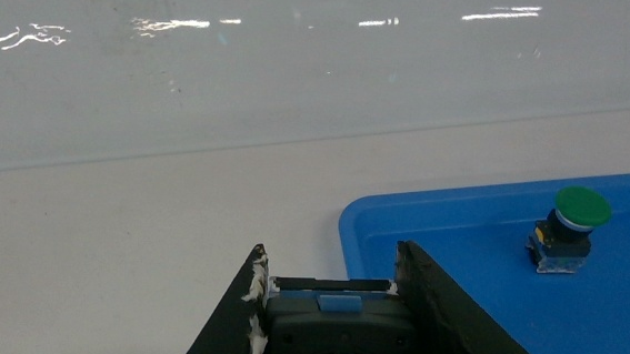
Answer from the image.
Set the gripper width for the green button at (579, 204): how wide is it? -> 4.0cm
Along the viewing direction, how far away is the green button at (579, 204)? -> The green button at (579, 204) sits about 34.5cm away.
